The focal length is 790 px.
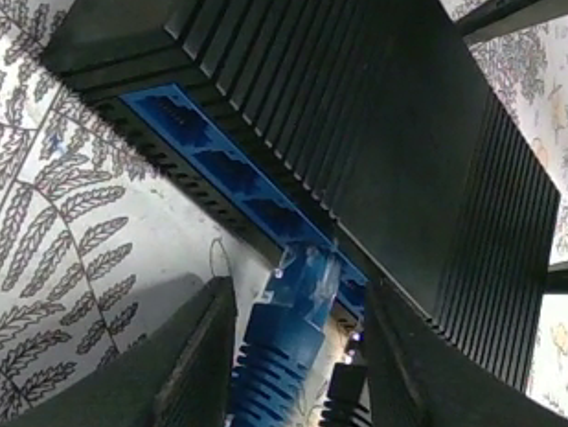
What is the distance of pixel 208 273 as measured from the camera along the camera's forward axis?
0.153m

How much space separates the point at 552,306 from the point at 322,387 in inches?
5.69

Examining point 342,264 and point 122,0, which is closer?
point 122,0

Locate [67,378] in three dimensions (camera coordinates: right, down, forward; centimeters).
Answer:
(-3.4, 2.6, 12.7)

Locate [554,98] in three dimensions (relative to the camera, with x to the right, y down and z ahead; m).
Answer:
(0.105, -0.045, 0.302)

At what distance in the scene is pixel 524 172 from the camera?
21.0 centimetres

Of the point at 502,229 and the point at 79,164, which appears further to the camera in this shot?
the point at 502,229

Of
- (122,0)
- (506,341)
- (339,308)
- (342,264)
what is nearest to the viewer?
(122,0)

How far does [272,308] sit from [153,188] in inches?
1.22

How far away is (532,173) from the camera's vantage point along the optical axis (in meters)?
0.214

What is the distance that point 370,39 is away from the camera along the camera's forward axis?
152mm

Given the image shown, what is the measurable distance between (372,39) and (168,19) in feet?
0.177

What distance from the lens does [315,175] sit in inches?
5.36

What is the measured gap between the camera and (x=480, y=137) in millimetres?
189

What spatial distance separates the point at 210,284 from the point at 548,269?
0.114 m

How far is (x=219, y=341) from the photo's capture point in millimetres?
125

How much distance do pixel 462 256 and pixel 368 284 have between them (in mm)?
47

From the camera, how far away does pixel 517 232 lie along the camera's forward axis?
20.3 cm

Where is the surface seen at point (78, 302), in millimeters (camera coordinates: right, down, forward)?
(-33, 14, 129)

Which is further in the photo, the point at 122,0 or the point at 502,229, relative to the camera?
the point at 502,229

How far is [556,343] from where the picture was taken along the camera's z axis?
29.2cm

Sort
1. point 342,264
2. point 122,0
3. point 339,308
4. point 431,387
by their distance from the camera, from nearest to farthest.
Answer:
point 431,387
point 122,0
point 342,264
point 339,308

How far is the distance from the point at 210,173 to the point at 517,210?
9.8 cm
